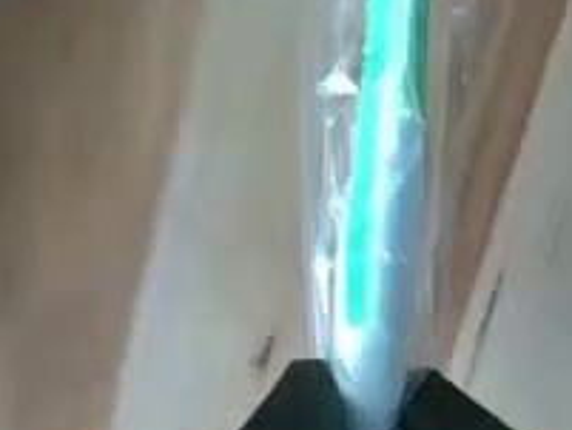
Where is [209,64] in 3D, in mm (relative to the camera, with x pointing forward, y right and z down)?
(119, -10, -19)

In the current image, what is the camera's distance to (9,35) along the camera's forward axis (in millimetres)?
119

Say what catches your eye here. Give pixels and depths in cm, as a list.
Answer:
- green brush [391,58]: 11.9 cm

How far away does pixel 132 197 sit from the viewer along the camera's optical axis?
0.123m

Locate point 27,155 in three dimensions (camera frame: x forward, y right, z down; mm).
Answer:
(122, -34, -8)

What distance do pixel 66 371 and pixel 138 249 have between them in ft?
0.069

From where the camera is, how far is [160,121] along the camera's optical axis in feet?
0.397

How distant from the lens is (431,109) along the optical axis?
0.394 feet

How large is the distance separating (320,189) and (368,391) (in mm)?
34

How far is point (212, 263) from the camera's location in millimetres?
125

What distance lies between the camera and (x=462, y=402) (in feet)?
0.306

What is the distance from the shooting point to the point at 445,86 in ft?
0.392

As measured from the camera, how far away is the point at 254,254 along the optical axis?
125 mm

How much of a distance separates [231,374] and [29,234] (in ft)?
0.111

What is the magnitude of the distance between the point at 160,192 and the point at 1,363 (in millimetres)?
34
